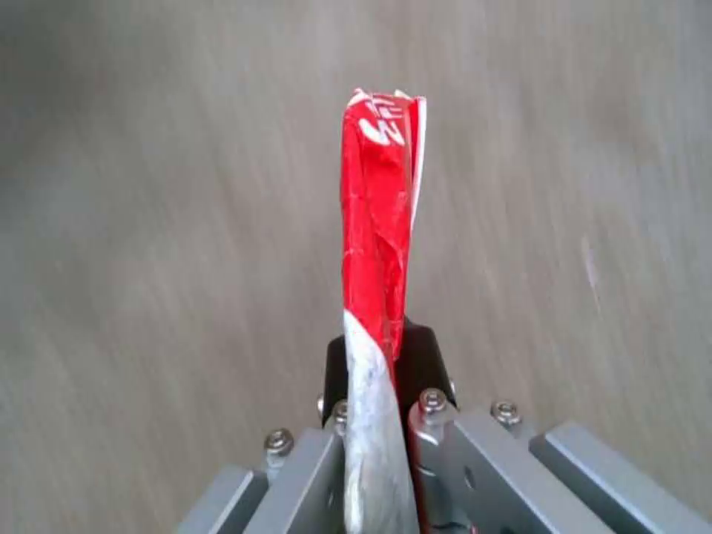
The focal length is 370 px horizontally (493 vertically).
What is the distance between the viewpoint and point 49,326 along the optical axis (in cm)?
25.1

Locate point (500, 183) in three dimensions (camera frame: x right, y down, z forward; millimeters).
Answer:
(126, -51, 318)

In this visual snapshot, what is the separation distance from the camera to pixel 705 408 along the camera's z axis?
10.07 inches

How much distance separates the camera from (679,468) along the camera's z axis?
0.788 feet

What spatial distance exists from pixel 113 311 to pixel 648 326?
399 millimetres

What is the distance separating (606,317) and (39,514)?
1.287ft

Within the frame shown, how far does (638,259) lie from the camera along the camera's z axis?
0.297m

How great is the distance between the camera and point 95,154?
1.006ft

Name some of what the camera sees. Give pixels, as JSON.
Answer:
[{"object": "red-and-white wrapper", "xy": [378, 222]}]

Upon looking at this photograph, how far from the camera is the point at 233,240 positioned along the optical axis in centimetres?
28.4

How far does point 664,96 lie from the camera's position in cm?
37.0

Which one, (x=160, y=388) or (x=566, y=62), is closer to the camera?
(x=160, y=388)

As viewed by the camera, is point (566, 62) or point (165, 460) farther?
point (566, 62)

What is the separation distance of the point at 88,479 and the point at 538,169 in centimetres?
38.1

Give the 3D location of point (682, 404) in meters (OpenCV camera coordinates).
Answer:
(0.233, 0.077, 0.256)

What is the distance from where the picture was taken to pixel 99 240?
278 mm

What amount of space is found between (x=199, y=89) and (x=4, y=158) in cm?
16.2

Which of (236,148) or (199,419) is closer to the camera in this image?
(199,419)
